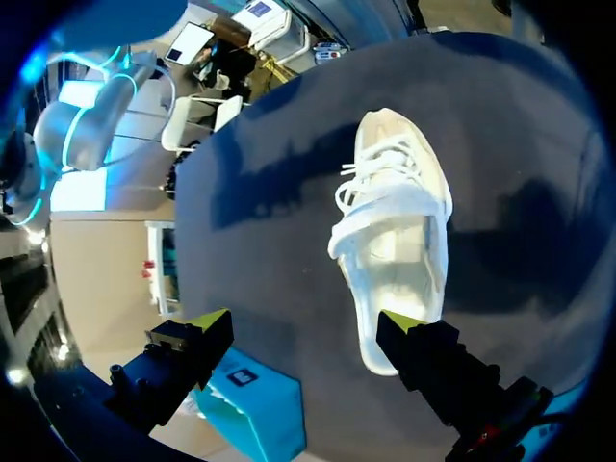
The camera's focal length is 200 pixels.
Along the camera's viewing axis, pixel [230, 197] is 18 inches out.
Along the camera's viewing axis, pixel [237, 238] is 18 inches out.
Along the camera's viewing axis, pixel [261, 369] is 15 inches out.
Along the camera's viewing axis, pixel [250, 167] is 16 inches out.
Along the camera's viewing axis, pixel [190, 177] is 25 inches out.
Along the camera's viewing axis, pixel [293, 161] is 14 inches out.
